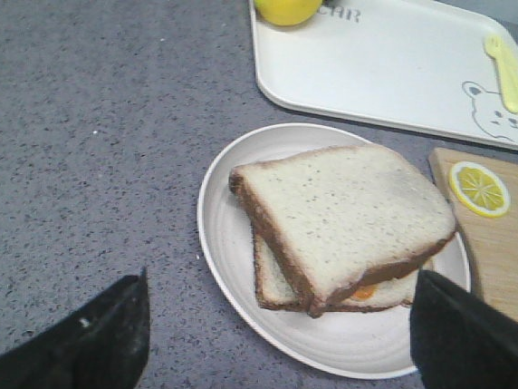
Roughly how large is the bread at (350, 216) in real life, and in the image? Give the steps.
True size: about 10.5 cm
Edges: (311, 151), (389, 279)
Size in pixels = sqrt((389 - 311)^2 + (279 - 151)^2) = 150 px
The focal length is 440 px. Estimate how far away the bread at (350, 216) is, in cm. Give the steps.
Depth = focal length * true size / size in pixels = 440 * 10.5 / 150 = 30.8 cm
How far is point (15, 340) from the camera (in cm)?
23.3
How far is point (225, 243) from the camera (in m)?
0.298
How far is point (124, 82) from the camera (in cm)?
36.4
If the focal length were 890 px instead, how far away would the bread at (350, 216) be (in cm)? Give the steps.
Depth = focal length * true size / size in pixels = 890 * 10.5 / 150 = 62.3 cm
